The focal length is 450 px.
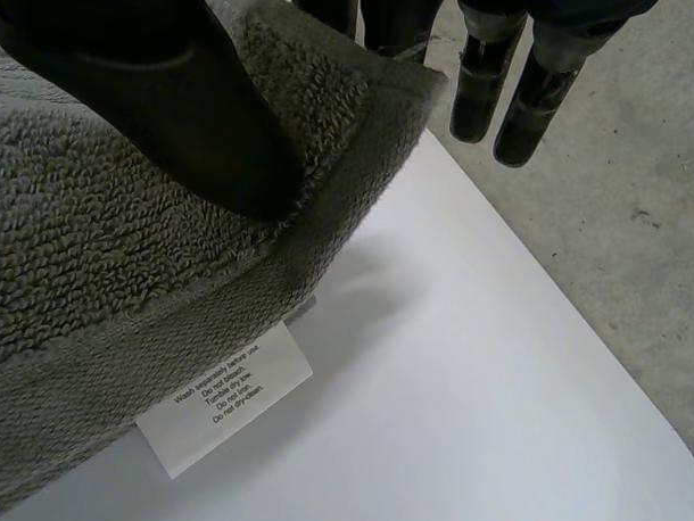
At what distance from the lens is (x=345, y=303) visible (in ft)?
0.847

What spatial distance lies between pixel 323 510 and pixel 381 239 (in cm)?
17.5

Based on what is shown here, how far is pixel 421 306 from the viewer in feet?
0.988

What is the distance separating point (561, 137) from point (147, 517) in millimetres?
487

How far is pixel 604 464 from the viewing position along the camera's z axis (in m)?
0.339

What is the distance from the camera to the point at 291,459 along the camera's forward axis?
193 millimetres

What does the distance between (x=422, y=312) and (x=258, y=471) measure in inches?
6.04

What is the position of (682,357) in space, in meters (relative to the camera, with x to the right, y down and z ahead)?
(0.336, 0.098, 0.453)

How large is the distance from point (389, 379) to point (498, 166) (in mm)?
347

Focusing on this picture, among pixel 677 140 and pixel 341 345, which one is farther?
pixel 677 140

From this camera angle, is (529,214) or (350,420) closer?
(350,420)

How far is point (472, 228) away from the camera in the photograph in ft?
1.427

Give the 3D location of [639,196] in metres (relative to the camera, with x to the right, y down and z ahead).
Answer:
(0.290, -0.064, 0.447)

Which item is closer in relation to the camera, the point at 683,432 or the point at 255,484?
the point at 255,484

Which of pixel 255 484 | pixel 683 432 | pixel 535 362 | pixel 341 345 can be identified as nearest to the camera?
pixel 255 484

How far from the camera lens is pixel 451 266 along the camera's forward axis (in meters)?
0.357

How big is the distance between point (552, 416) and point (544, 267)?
0.708 ft

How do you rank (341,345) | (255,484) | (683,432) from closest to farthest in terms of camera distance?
(255,484) < (341,345) < (683,432)

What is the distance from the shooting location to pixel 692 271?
43.6 cm

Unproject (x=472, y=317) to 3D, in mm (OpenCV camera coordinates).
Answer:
(93, 43, 335)

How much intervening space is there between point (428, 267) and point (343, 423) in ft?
0.494

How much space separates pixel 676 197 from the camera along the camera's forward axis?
0.432 m

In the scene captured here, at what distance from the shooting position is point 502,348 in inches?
13.30
